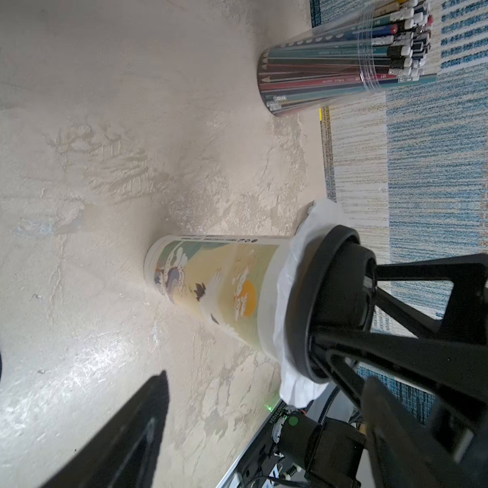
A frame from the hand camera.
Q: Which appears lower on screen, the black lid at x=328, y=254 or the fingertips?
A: the fingertips
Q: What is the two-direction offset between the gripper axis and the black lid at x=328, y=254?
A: 1.3 inches right, 0.5 inches up
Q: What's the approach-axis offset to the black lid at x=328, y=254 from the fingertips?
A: 2.7 inches
